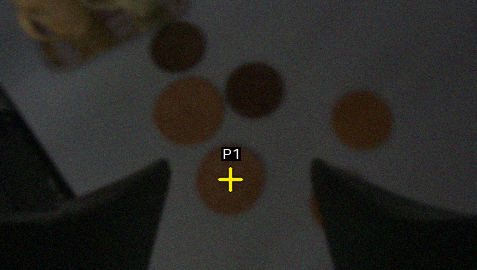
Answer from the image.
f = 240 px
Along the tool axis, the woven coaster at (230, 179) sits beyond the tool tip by 93mm.
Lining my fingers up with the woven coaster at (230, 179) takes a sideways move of 13mm left.
